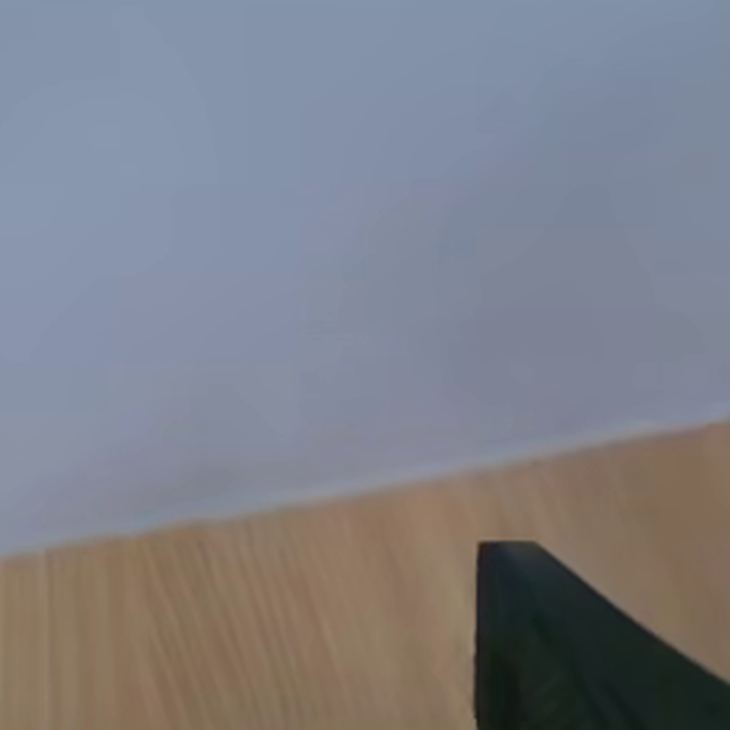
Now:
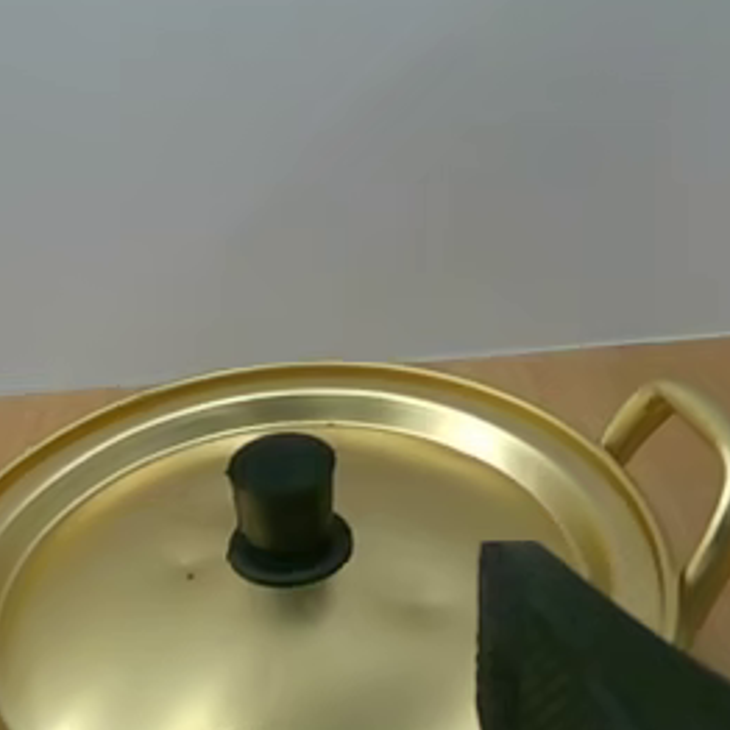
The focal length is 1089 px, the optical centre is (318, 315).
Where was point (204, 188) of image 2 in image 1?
[108, 431]
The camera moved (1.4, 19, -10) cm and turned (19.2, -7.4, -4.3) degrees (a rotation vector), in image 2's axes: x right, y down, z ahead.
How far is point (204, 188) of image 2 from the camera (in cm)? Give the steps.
Match in image 1: (108, 431)
Lens distortion: small
Without the rotation = (108, 431) rotated by (-19.2, 7.4, 4.3) degrees = (216, 811)
Shift in y = 811 - 188 = 623 px
Pixels from centre = 811 - 315 = 496 px
Depth = (focal length * move down - pixels from centre * move ahead) / shift = (1089 * 19 - 496 * (-10)) / 623 = (20691 - (-4960)) / 623 = 25651 / 623 = 41.2 cm
